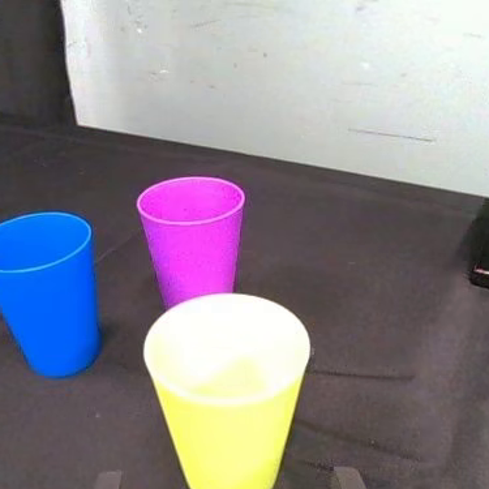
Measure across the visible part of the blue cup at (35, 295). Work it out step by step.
Actual span ~ 9.4 cm
Edges: (29, 215), (41, 373)
Apparent span = sqrt((41 - 29)**2 + (373 - 215)**2) = 158 px
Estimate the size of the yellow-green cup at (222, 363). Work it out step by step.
Actual span ~ 9.0 cm
Edges: (190, 487), (240, 295)
Apparent span = sqrt((240 - 190)**2 + (487 - 295)**2) = 198 px
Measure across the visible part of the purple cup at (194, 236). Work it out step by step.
Actual span ~ 5.5 cm
Edges: (149, 248), (240, 225)
Apparent span = sqrt((240 - 149)**2 + (248 - 225)**2) = 94 px
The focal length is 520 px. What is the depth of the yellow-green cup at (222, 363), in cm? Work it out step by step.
Distance = focal length * actual span / apparent span = 520 * 9.0 / 198 = 23.6 cm
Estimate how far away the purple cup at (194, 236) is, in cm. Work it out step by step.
Distance = focal length * actual span / apparent span = 520 * 5.5 / 94 = 30.4 cm
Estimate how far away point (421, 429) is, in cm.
26.4
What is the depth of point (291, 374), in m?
0.183
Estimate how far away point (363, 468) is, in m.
0.247
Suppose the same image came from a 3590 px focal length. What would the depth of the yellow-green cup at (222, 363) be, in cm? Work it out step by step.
Distance = focal length * actual span / apparent span = 3590 * 9.0 / 198 = 163.2 cm
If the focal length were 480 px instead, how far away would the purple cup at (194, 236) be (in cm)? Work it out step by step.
Distance = focal length * actual span / apparent span = 480 * 5.5 / 94 = 28.1 cm
